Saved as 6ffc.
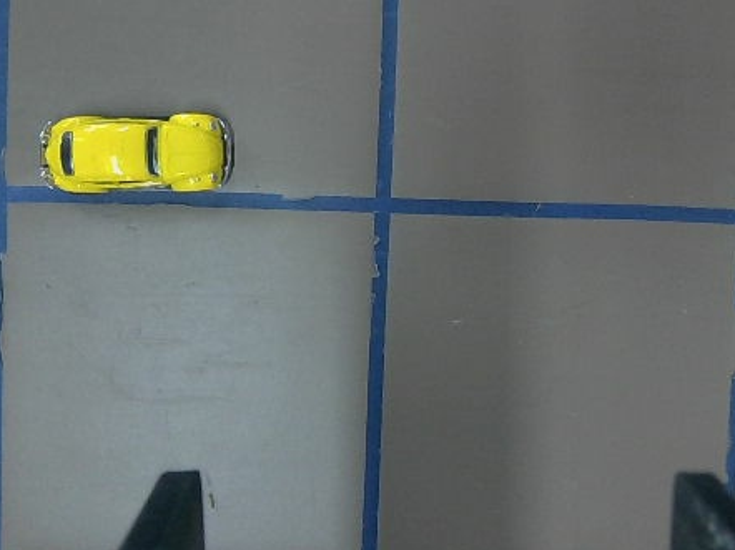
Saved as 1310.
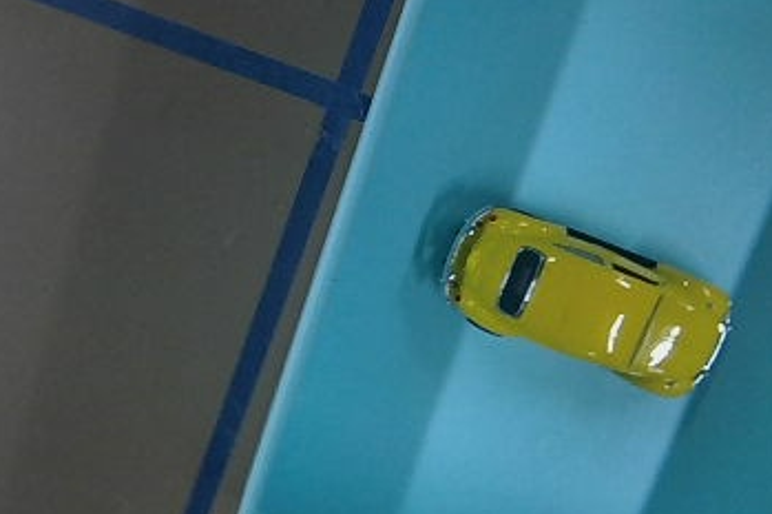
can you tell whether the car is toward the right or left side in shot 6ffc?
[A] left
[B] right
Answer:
A
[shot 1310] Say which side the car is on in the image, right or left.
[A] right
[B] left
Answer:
A
